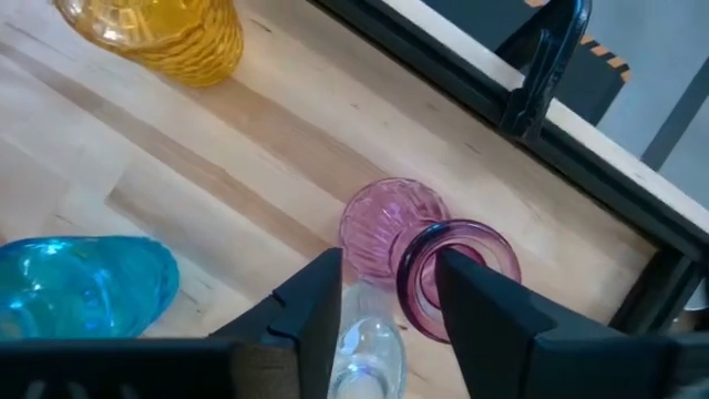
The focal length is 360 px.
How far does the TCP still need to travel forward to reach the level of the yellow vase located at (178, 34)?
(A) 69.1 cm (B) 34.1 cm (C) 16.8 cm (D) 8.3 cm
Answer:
(D) 8.3 cm
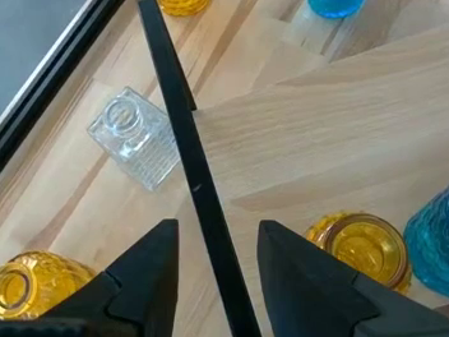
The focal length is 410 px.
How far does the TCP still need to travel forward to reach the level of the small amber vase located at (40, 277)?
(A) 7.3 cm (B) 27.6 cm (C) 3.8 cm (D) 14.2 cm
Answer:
(D) 14.2 cm
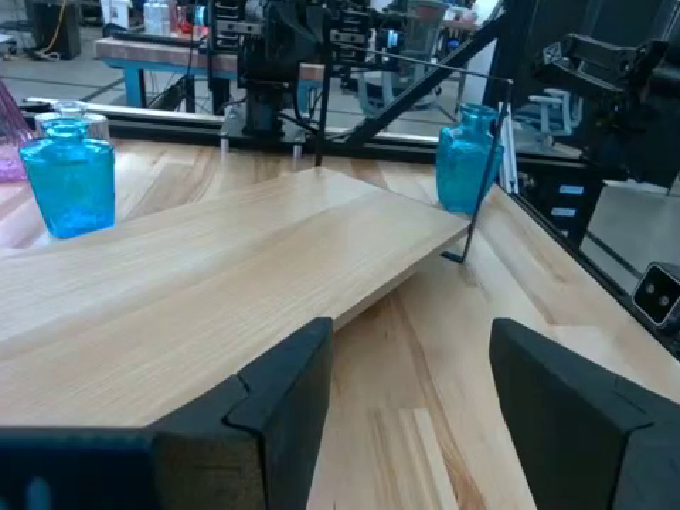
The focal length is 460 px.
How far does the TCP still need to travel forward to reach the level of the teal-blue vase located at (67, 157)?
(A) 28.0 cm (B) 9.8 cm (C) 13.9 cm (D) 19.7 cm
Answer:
(A) 28.0 cm
